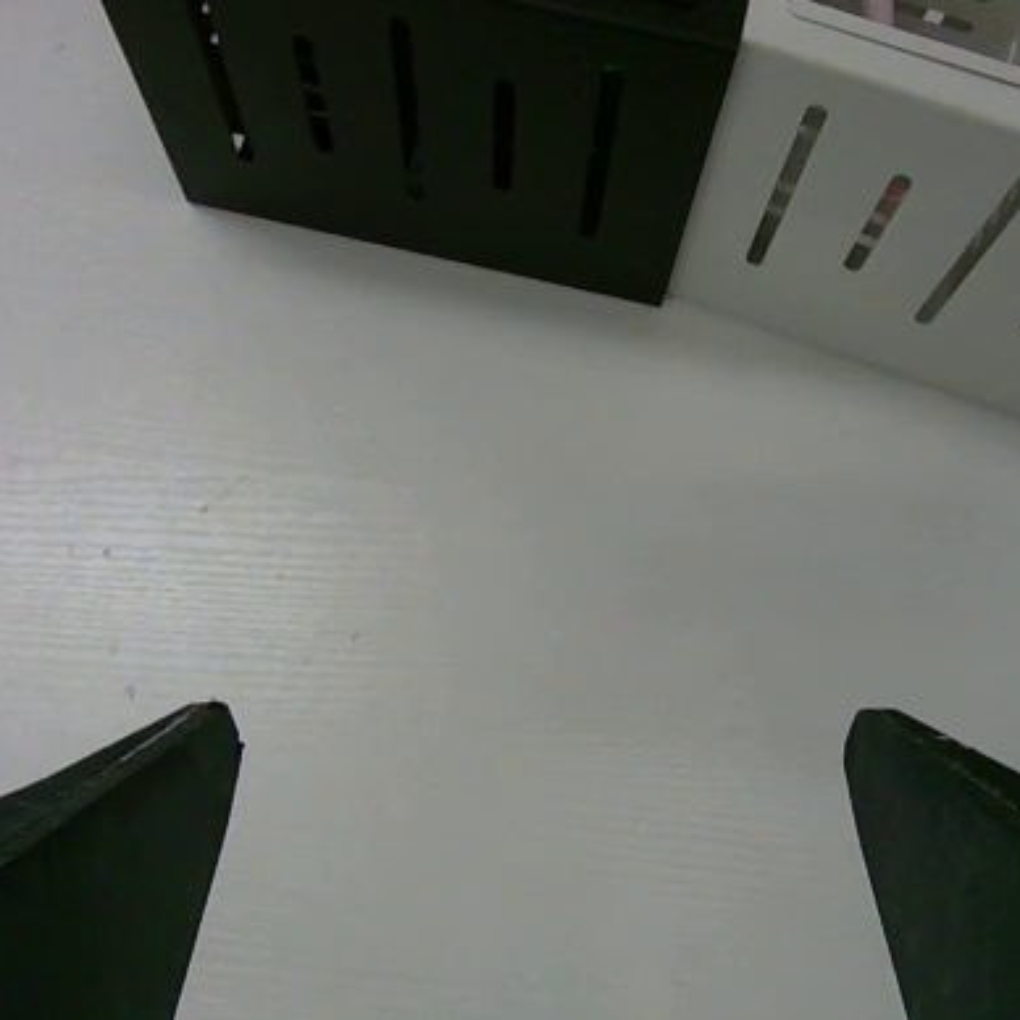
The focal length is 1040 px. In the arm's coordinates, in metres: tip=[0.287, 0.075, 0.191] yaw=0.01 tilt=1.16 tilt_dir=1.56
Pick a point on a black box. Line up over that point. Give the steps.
Black box: pixel (506, 114)
Where the gripper would land: (511, 828)
Error right in the picture ≈ -0.005 m
Error up in the picture ≈ 0.207 m
Picture right, in the arm's axes = (cos(yaw), sin(yaw)) = (cos(0.01), sin(0.01)) = (1.000, 0.010)
Picture up, in the arm's axes = (-sin(yaw), cos(yaw)) = (-0.010, 1.000)
Move = error right × picture right + error up × picture up = -0.005 × (1.000, 0.010) + 0.207 × (-0.010, 1.000) = (-0.007, 0.207) m
Target = tip + move = (0.287, 0.075) + (-0.007, 0.207) = (0.280, 0.282) m
Length of the move = √((-0.007)² + 0.207²) = 0.207 m
Lined up already (within 0.02 m)? 0.207 ≥ 0.02, so no
